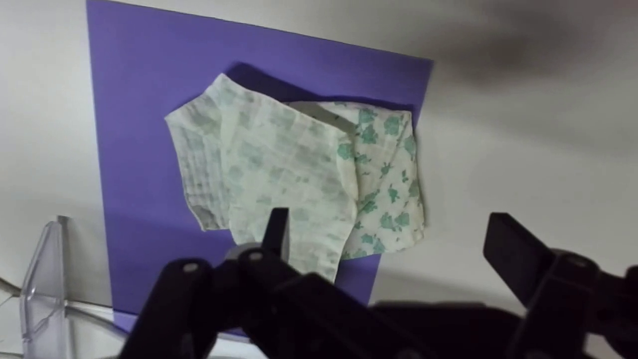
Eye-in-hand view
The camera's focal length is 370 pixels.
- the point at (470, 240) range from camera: 0.344m.
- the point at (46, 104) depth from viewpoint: 0.296m.
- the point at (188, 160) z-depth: 0.311m.
